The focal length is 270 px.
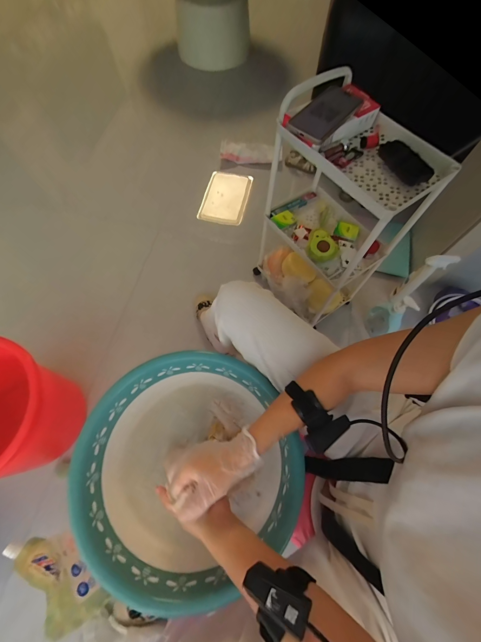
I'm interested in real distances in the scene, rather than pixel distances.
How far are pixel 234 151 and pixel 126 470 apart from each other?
1.307m

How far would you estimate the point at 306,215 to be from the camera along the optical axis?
0.797m

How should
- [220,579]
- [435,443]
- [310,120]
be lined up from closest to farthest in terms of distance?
[435,443]
[220,579]
[310,120]

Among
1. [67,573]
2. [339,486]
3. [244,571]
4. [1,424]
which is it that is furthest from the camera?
[1,424]

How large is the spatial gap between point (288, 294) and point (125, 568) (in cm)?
76.0

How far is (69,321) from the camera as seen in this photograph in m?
1.696

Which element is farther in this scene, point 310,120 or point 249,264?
point 249,264

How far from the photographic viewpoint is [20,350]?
2.005ft

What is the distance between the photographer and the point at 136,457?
51.3 cm

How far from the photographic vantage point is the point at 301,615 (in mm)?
276

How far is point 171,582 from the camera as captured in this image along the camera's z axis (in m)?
0.403

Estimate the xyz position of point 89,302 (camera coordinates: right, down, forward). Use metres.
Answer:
(-0.941, -0.113, 1.689)

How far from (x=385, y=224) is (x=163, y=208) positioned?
1627 mm

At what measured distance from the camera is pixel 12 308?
160.8 centimetres

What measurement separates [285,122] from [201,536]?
2.302ft

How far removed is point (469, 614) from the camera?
190 millimetres

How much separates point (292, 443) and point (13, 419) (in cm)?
76.9

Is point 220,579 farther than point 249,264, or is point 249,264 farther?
point 249,264

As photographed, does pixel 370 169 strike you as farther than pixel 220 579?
Yes

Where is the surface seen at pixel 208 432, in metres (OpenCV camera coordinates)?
(-0.065, 0.223, 0.542)

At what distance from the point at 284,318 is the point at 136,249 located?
4.207ft

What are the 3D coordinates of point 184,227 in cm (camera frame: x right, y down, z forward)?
(-27.3, -45.3, 131.3)

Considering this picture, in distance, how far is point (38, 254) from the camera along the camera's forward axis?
1605 millimetres
